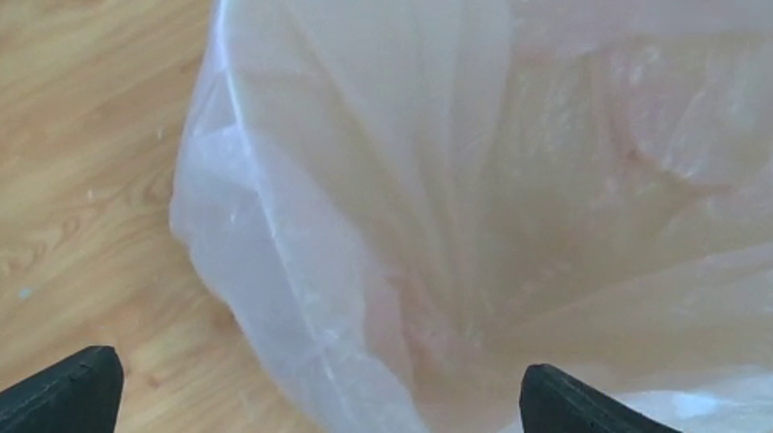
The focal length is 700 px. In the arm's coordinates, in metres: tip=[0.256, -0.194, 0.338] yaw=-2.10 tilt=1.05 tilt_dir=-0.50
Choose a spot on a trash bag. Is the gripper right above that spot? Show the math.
Trash bag: pixel (578, 147)
Spot straight below the gripper: (330, 381)
Error right in the image: about 0.120 m
Error up in the image: about 0.126 m
Image right, in the arm's axes = (cos(yaw), sin(yaw)) = (cos(-2.10), sin(-2.10)) = (-0.505, -0.863)
Image up, in the arm's axes = (-sin(yaw), cos(yaw)) = (0.863, -0.505)
Move = error right * image right + error up * image up = 0.120 * (-0.505, -0.863) + 0.126 * (0.863, -0.505) = (0.048, -0.167) m
New position = tip + move = (0.256, -0.194) + (0.048, -0.167) = (0.304, -0.361) m
Length of the move = sqrt(0.048^2 + (-0.167)^2) = 0.174 m
Lined up (within 0.02 m)? 0.174 >= 0.02, so no
